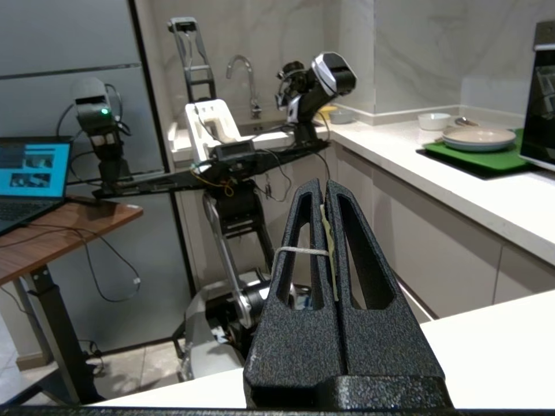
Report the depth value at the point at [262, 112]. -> Approximately 2.13 metres.
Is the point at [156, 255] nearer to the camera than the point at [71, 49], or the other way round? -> The point at [71, 49].
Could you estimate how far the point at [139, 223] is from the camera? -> Approximately 1.57 metres.
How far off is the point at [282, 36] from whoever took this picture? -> Approximately 1.99 metres.
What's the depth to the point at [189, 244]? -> Approximately 1.75 metres.
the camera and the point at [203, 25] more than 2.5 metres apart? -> No.
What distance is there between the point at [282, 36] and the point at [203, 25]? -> Approximately 0.41 metres.
